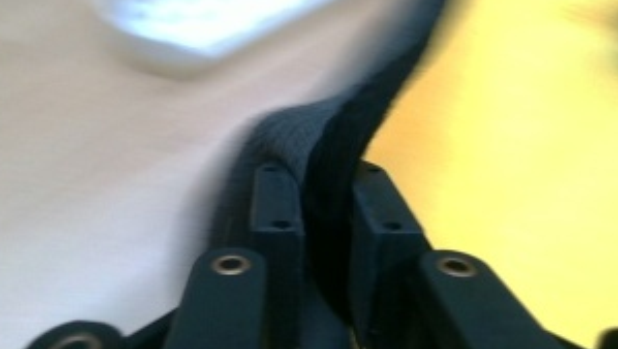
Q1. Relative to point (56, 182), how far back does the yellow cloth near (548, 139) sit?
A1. ~4 centimeters

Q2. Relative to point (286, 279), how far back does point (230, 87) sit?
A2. ~15 centimeters

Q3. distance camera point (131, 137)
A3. ~21 centimeters

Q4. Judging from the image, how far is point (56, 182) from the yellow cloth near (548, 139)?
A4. ~23 centimeters

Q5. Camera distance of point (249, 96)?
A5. ~23 centimeters

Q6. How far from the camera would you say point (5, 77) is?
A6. ~22 centimeters

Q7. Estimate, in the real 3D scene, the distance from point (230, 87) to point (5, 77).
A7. ~12 centimeters

